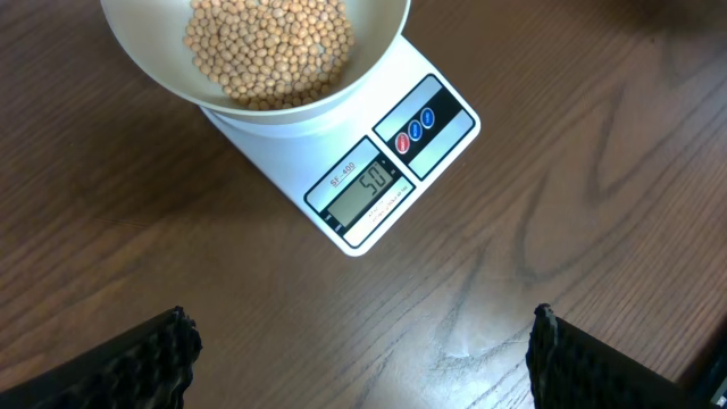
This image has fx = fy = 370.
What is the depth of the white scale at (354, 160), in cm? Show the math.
True size ≈ 15.0 cm
Opposite edges: (278, 187), (415, 49)
Apparent size = sqrt((415 - 278)^2 + (187 - 49)^2) = 194 px
Depth = focal length * true size / apparent size = 370 * 15.0 / 194 = 28.6 cm
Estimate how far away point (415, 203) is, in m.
0.296
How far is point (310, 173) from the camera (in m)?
0.268
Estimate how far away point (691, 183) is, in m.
0.326
